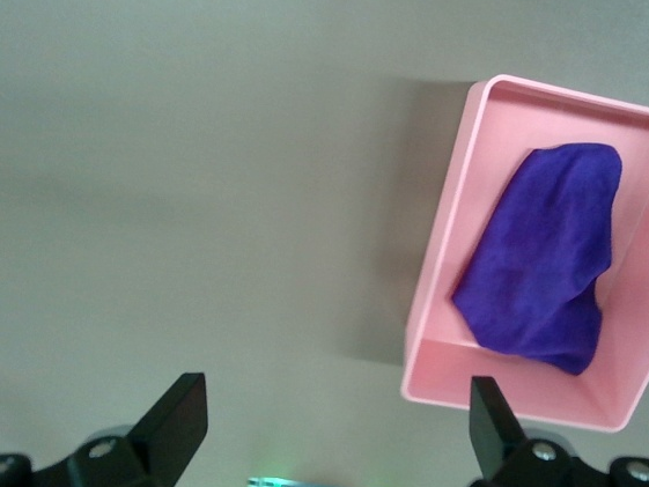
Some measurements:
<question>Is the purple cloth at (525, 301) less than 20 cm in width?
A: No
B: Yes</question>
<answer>B: Yes</answer>
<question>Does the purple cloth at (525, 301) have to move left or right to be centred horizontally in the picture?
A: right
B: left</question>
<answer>B: left</answer>
